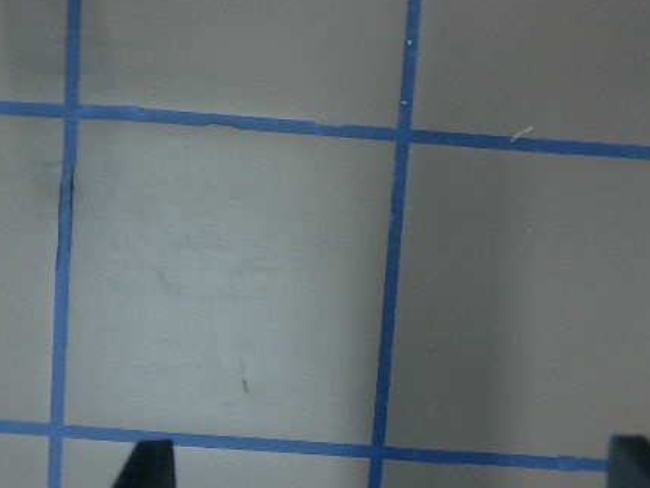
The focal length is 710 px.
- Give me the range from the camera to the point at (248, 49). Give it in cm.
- The depth is 50.1 centimetres.
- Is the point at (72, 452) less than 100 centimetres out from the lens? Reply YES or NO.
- YES
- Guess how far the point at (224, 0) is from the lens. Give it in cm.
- I'd estimate 49.6 centimetres.
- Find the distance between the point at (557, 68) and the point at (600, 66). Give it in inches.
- approx 1.2 inches
